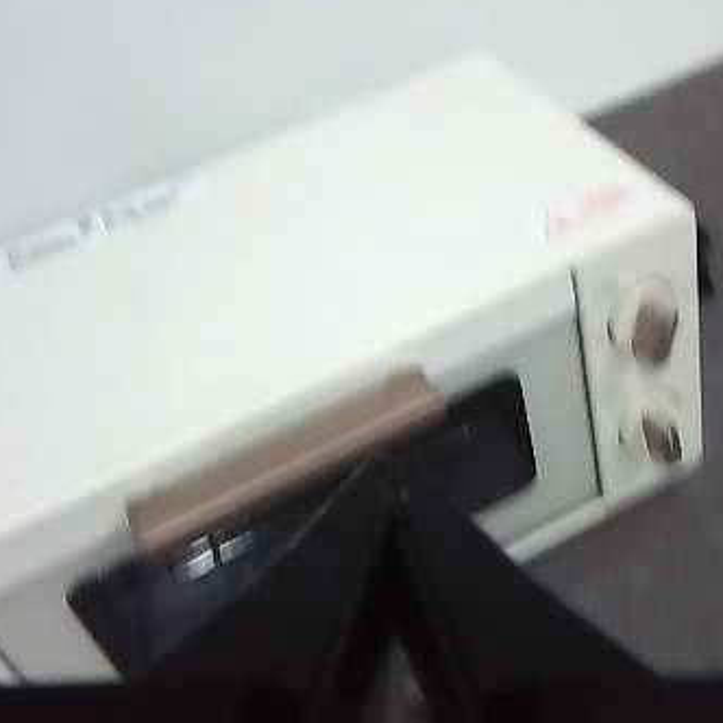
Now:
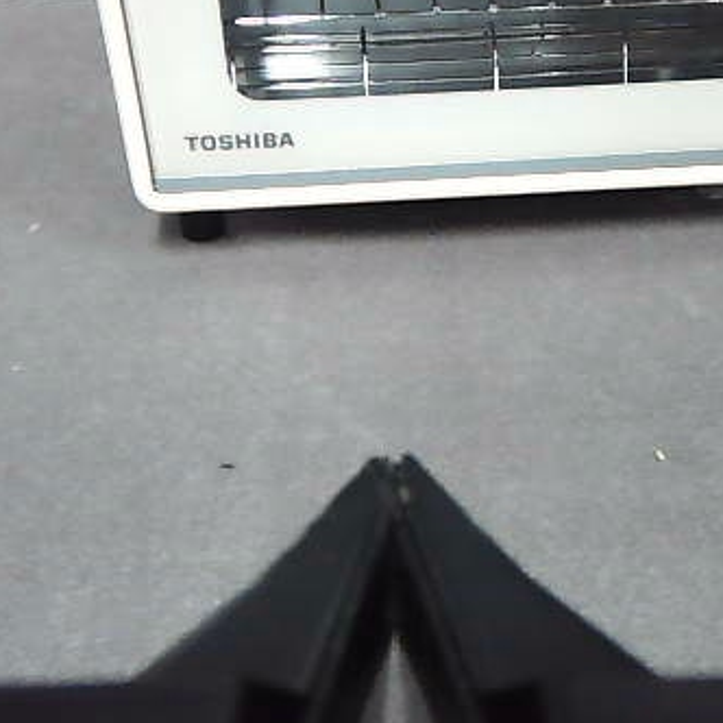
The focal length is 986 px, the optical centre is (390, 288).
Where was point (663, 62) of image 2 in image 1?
hidden
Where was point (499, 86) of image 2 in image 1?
hidden
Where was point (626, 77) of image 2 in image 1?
hidden
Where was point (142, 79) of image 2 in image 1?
hidden
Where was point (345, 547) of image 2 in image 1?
on the gripper
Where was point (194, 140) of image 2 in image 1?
hidden
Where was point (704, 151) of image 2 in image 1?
hidden
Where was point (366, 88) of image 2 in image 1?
hidden
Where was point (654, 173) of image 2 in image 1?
hidden
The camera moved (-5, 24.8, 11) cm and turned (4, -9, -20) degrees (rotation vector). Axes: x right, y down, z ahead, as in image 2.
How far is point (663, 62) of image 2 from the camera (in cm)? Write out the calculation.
Same point in image 1: hidden, so can't triangulate
Estimated depth ≈ 37.2 cm
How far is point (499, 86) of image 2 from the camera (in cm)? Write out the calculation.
Same point in image 1: hidden, so can't triangulate
Estimated depth ≈ 37.2 cm
